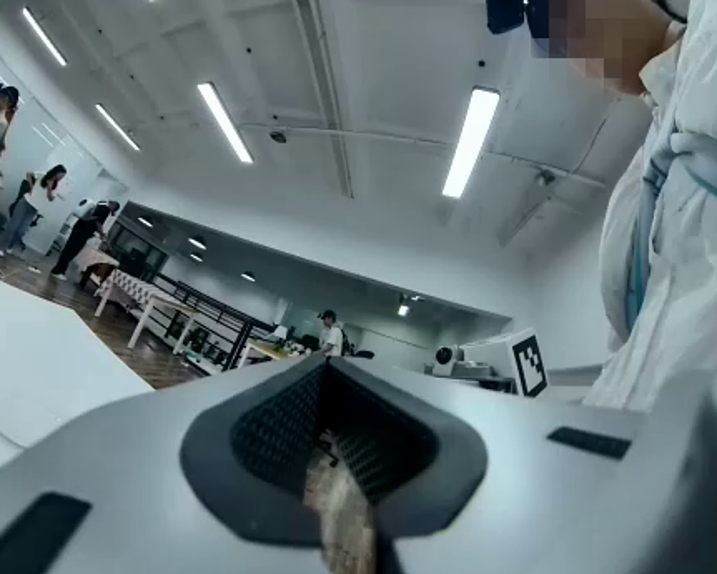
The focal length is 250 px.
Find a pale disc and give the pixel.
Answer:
(17, 413)

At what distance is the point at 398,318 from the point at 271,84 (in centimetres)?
487.3

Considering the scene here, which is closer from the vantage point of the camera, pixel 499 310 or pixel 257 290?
pixel 499 310

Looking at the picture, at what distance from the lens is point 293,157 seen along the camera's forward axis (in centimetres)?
349.0

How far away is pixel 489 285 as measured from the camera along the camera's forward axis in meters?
3.382

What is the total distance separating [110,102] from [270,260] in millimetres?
4925

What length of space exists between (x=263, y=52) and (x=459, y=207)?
3164 mm

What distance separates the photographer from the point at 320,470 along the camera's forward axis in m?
2.400

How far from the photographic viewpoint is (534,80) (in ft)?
5.107

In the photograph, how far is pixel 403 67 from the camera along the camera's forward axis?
1.802 meters

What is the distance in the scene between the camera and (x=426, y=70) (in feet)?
5.850

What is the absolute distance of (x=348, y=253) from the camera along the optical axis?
3657mm

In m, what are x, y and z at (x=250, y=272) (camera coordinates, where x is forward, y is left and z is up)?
(4.949, 2.246, 0.268)

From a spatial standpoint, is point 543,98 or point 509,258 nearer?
point 543,98

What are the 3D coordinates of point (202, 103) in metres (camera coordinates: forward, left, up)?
(2.767, 2.389, 2.775)

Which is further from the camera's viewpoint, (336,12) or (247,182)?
(247,182)

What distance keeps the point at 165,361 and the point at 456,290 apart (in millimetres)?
3936

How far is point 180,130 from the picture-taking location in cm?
341.8
